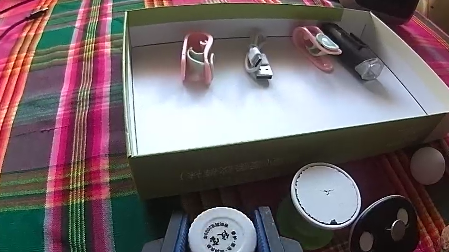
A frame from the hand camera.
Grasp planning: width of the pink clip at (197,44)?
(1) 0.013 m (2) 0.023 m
(2) 0.023 m
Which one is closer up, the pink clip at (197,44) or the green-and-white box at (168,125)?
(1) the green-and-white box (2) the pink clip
(1) the green-and-white box
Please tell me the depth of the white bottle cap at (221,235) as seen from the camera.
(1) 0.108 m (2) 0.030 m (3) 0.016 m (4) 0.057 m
(1) 0.108 m
